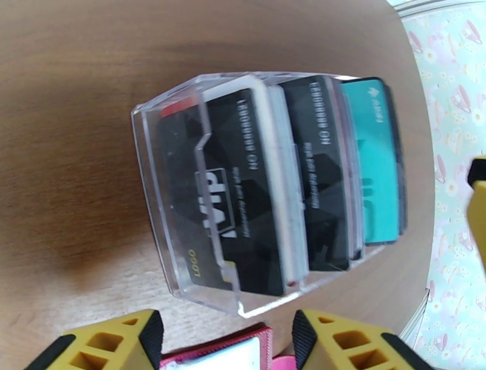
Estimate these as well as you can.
Query: Viewing this photo on a small screen that starts at the top and scrolls down, which of the wallet at (237, 350) or the credit cards at (254, 195) comes into view last?
Result: the wallet
Query: Reading the photo row by row from the bottom, which of the credit cards at (254, 195) or the wallet at (237, 350) would you reach first?
Result: the wallet
